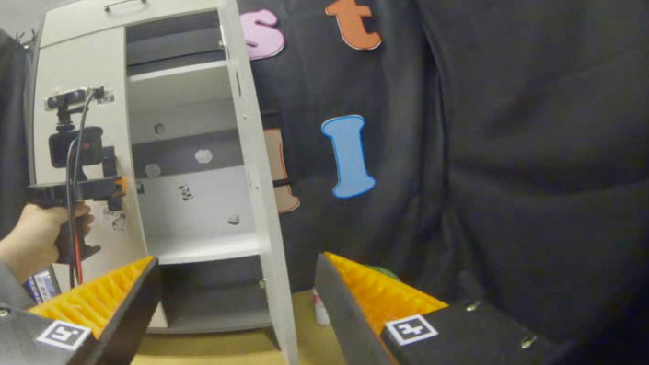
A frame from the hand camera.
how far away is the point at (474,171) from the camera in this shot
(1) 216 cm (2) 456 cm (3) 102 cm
3
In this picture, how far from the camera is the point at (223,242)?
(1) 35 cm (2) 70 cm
2
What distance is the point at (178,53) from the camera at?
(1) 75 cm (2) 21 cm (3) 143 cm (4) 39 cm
1
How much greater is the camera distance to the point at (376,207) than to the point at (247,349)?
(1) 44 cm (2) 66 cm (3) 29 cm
1
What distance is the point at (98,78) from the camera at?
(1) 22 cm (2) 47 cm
2
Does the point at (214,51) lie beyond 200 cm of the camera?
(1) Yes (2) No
2
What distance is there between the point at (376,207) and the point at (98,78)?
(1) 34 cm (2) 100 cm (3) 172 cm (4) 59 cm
2
